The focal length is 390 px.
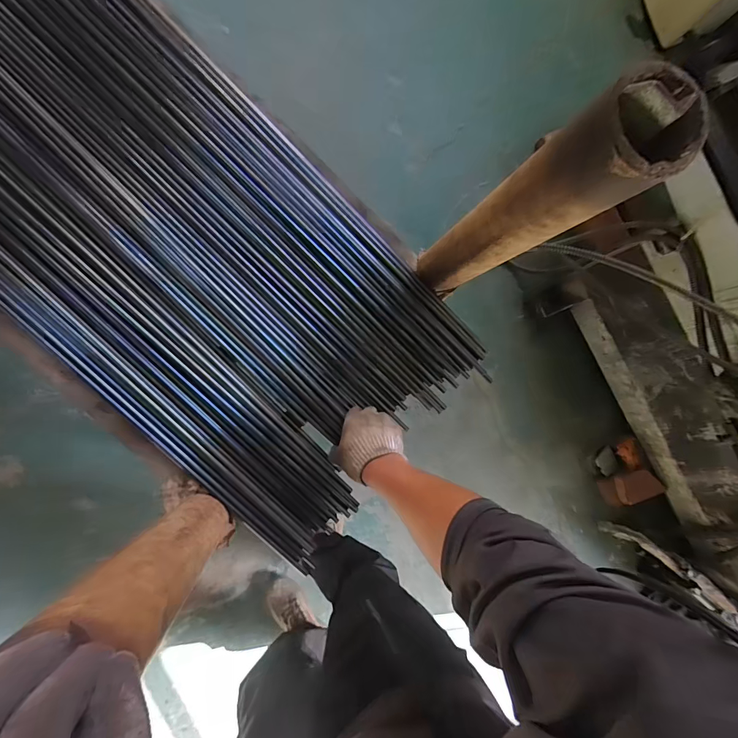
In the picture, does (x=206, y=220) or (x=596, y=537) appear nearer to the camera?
(x=206, y=220)

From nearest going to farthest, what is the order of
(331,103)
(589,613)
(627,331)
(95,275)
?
1. (589,613)
2. (95,275)
3. (627,331)
4. (331,103)

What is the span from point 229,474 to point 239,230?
0.430 m

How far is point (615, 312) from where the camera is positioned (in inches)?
50.58

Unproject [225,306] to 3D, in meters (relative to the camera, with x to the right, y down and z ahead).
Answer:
(-0.253, -0.110, 0.682)

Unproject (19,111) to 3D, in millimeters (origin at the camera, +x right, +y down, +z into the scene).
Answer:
(-574, -424, 635)

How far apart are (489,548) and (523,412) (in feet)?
4.192

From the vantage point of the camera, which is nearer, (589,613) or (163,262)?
(589,613)

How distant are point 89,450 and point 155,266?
0.812 m

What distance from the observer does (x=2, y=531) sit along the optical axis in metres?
1.085

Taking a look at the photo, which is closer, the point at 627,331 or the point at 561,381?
the point at 627,331

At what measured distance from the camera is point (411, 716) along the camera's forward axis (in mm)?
425

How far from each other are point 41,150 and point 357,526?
1.177 m

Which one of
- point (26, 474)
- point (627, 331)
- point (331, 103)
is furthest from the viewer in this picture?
point (331, 103)

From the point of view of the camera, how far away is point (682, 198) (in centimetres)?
105.3

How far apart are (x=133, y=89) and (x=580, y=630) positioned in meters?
0.931

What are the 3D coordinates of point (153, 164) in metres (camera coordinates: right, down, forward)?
(-0.368, -0.349, 0.659)

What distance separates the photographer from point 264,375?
693mm

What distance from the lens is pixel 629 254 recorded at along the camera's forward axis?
4.083ft

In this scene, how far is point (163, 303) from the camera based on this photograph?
660 mm

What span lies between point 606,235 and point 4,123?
1576 mm

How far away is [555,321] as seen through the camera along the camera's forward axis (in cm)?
140.5

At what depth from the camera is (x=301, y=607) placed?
1135 mm
